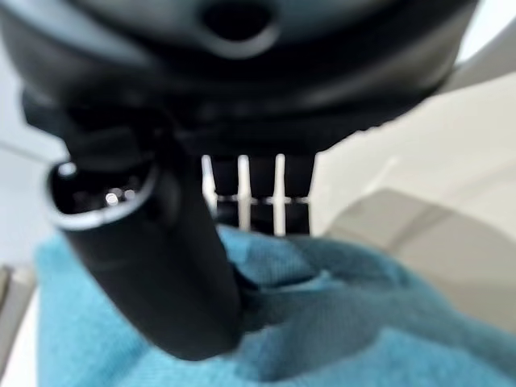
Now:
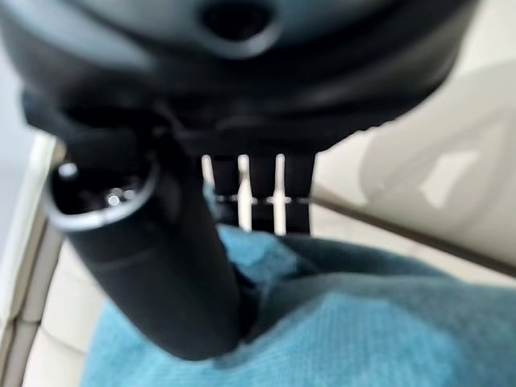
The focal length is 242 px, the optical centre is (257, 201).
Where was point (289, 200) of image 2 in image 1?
moved
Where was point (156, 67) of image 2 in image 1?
on the gripper
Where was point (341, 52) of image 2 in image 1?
on the gripper
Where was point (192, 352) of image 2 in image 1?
on the gripper
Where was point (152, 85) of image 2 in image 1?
on the gripper
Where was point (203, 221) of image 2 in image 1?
on the gripper
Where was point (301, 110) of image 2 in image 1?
on the gripper
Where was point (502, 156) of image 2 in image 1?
hidden
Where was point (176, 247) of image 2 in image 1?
on the gripper
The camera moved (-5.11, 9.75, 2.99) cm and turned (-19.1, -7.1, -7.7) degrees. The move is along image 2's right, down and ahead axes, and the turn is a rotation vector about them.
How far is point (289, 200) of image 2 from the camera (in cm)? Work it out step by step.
In image 1: it moved, so can't triangulate
Depth by eye ≈ 13.9 cm
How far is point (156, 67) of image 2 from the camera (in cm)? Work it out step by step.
In image 1: it moves with the camera, so can't triangulate
Depth by eye ≈ 4.6 cm
